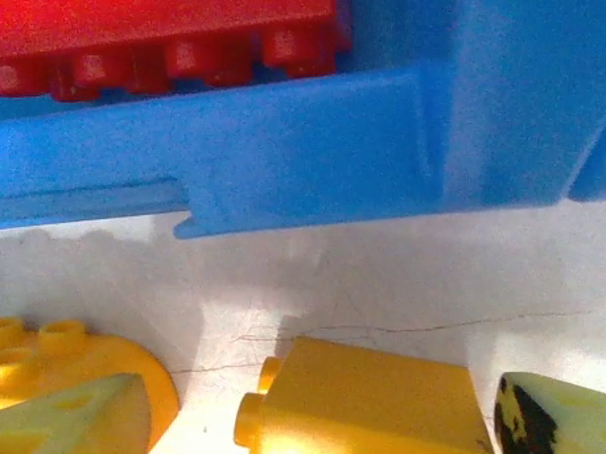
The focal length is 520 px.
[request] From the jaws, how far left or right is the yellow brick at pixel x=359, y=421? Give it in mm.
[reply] right: 6 millimeters
